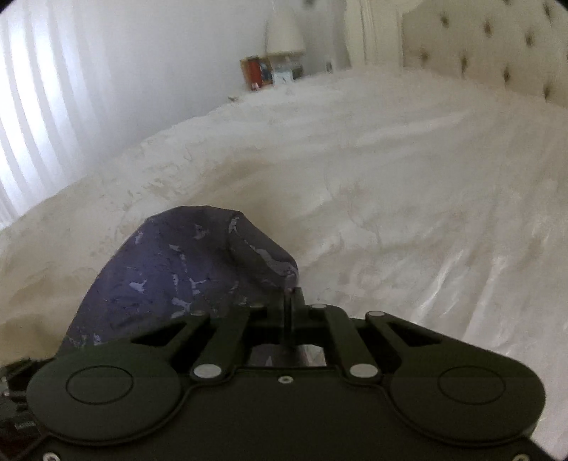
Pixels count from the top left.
How far from the camera would you say the bedspread @ (390, 195) is (cm)?

27.2

Which of the two, pixel (485, 115) or pixel (114, 86), is further from the camera?

pixel (114, 86)

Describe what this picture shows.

A black gripper is over a crumpled dark purple patterned cloth on a bed with a cream cover, with a tufted headboard, a lamp and a few small items blurred in the background.

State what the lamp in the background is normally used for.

Lighting a room

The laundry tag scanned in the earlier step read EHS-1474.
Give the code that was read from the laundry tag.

EHS-1474

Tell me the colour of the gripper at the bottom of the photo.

The gripper is black.

